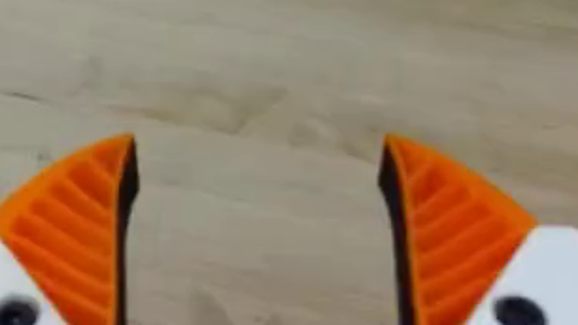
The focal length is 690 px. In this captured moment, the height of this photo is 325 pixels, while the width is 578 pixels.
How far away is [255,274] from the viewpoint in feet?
1.24

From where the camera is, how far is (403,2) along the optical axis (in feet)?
1.52

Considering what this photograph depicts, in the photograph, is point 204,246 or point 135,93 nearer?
point 204,246

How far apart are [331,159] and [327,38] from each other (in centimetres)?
8.8

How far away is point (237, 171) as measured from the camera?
1.334ft

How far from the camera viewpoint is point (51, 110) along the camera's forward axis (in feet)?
1.37

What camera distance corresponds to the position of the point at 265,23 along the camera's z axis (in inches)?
17.91

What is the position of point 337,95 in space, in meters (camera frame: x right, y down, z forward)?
(0.029, -0.042, 0.430)

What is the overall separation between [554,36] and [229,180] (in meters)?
0.23

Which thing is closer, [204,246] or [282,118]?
[204,246]

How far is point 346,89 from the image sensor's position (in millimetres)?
433

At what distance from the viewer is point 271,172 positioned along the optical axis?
1.333 feet

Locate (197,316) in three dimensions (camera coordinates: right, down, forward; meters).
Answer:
(-0.049, 0.081, 0.367)

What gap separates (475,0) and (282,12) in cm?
12.9

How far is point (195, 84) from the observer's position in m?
0.43

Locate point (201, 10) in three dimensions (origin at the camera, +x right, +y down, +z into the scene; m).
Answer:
(-0.060, -0.103, 0.460)

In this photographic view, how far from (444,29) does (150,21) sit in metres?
0.20

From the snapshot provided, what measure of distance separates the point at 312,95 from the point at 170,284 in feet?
0.47

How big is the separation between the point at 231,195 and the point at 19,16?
0.20 m

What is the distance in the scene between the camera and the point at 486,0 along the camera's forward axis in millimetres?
467
